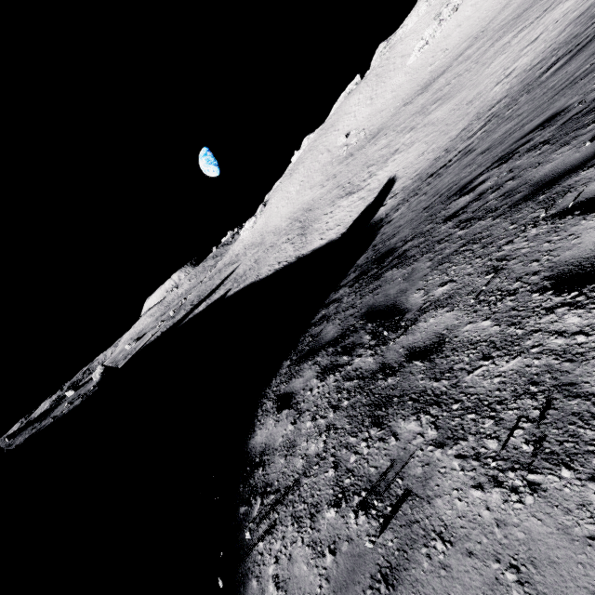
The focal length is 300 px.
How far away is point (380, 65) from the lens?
223ft

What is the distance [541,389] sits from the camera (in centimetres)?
177

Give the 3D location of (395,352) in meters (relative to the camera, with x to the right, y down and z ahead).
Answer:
(1.07, 0.60, 3.24)

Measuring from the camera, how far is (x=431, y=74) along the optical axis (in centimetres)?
4900

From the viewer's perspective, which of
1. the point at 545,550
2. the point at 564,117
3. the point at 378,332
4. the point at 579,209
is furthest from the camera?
the point at 564,117

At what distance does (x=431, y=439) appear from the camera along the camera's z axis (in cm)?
204

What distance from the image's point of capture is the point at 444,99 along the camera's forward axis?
3275 centimetres

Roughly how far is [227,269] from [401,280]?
77.0 meters

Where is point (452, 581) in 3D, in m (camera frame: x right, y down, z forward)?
(0.71, 1.30, 1.36)

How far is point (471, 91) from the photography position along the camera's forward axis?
1053 inches

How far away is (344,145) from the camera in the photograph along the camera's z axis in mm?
62656

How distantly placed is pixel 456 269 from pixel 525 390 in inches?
82.8

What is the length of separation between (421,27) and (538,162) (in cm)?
7975

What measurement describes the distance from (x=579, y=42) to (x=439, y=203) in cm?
1034

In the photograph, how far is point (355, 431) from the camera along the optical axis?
8.75ft

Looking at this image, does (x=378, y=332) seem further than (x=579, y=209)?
Yes

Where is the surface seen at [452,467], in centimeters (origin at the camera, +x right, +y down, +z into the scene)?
(93, 102, 178)

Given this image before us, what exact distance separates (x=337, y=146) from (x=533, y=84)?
5716cm

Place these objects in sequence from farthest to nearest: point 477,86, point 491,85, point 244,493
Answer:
point 477,86, point 491,85, point 244,493

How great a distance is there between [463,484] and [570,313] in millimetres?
1356

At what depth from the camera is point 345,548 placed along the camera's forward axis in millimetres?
1860

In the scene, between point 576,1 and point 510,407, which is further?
point 576,1

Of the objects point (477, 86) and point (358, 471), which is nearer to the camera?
point (358, 471)
